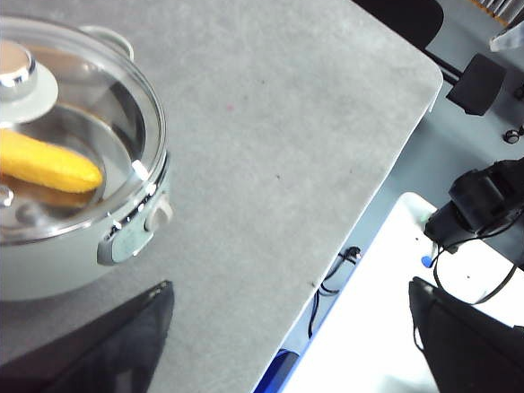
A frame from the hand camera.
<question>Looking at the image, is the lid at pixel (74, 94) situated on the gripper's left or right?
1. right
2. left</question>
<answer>2</answer>
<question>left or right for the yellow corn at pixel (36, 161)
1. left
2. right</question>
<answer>1</answer>
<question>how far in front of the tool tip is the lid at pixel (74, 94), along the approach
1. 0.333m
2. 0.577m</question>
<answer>1</answer>
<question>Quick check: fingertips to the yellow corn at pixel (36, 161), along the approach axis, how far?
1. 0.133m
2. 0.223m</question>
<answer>2</answer>
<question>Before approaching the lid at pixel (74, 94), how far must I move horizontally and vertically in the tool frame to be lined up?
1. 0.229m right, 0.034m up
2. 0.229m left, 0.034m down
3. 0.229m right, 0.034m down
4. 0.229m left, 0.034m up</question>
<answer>4</answer>
